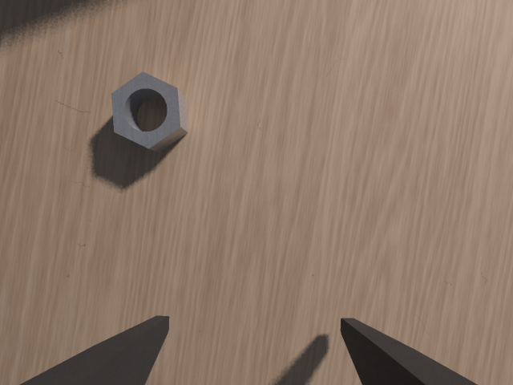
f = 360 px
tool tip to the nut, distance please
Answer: That's about 10.0 cm.
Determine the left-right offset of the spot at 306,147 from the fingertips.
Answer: For the spot at 306,147: 2.2 cm to the right.
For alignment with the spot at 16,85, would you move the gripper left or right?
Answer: Left, judging by the image.
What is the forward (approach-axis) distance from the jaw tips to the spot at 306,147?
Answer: That'd be 0.7 cm.
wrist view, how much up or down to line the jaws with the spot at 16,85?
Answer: Shift 9.7 cm up to line up.
